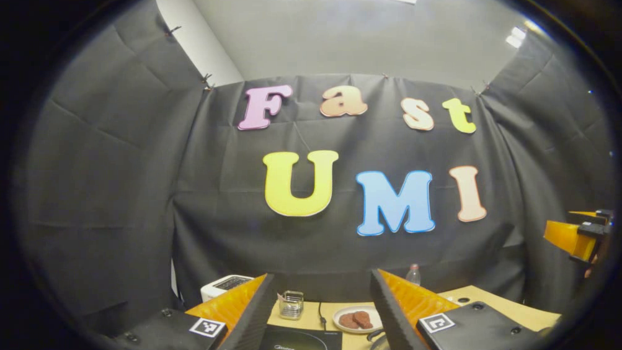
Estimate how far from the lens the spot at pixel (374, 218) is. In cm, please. 81.1 centimeters
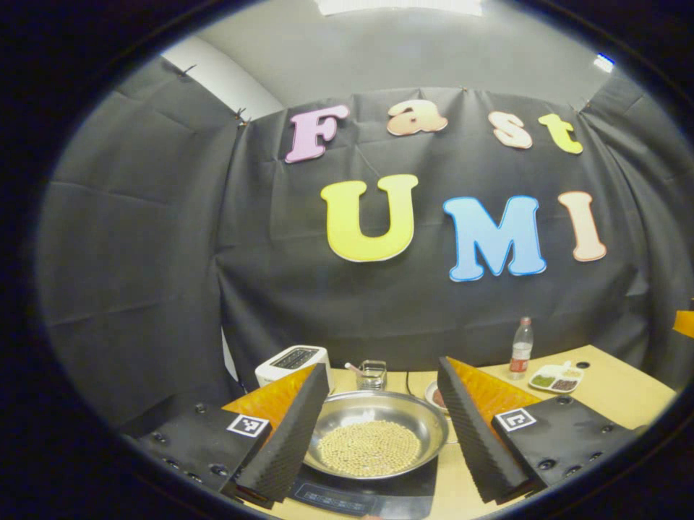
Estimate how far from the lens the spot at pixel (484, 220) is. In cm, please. 67.6 centimeters
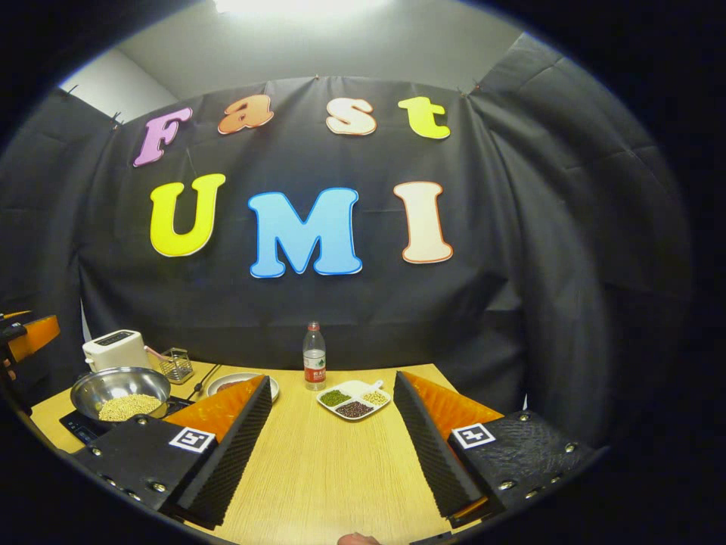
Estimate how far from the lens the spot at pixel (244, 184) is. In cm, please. 68.1 centimeters
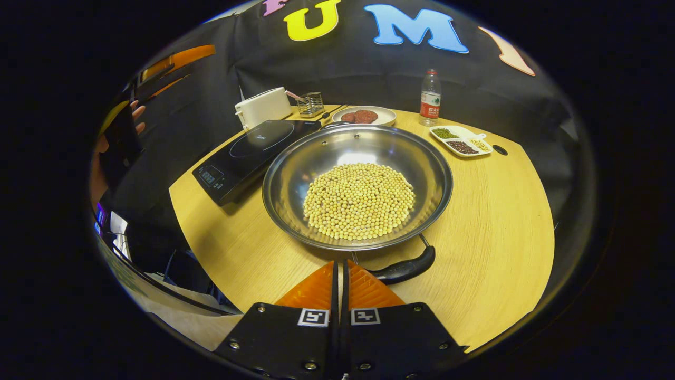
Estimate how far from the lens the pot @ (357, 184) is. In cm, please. 27.4 centimeters
